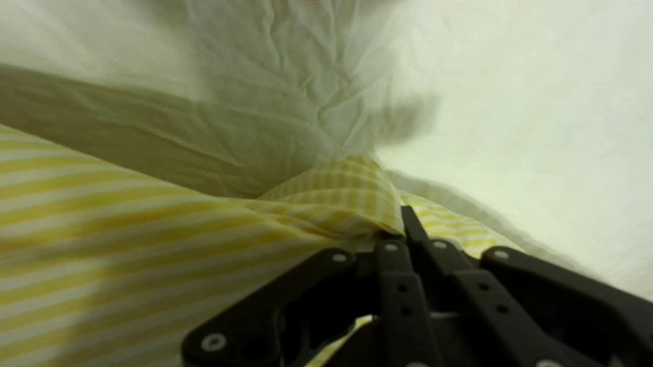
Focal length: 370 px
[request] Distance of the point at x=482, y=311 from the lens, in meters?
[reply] 0.088 meters
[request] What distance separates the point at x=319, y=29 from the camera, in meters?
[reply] 0.207 meters
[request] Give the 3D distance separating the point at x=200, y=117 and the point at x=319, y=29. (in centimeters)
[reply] 8.5 centimeters
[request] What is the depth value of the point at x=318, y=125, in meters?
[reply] 0.248 meters
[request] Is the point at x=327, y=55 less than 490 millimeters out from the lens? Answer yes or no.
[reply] yes
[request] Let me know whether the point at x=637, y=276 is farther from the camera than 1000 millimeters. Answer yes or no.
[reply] no
